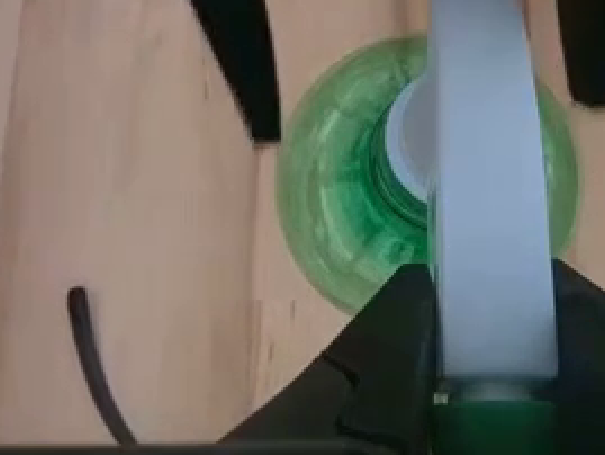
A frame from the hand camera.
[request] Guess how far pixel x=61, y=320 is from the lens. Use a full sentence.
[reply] The depth of pixel x=61, y=320 is 0.395 metres.
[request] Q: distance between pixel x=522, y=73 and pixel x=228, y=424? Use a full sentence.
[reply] The distance of pixel x=522, y=73 from pixel x=228, y=424 is about 0.310 metres.
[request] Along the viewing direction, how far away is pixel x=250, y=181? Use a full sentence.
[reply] Pixel x=250, y=181 lies at roughly 0.392 metres from the camera.
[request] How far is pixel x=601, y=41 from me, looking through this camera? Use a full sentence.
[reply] Pixel x=601, y=41 sits 0.094 metres from the camera.
